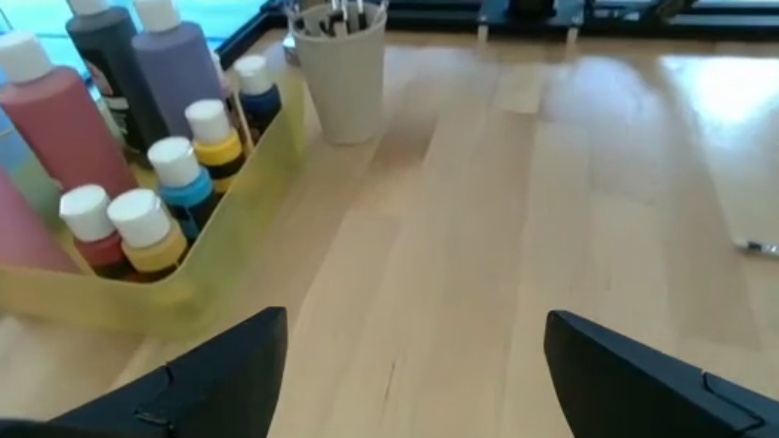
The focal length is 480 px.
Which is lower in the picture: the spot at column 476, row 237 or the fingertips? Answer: The fingertips
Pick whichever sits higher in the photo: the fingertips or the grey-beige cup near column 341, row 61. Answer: The grey-beige cup near column 341, row 61
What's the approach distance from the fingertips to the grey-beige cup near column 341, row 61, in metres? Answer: ~0.328 metres
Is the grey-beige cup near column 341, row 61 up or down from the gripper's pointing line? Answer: Up
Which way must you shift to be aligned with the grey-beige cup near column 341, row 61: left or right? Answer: Left
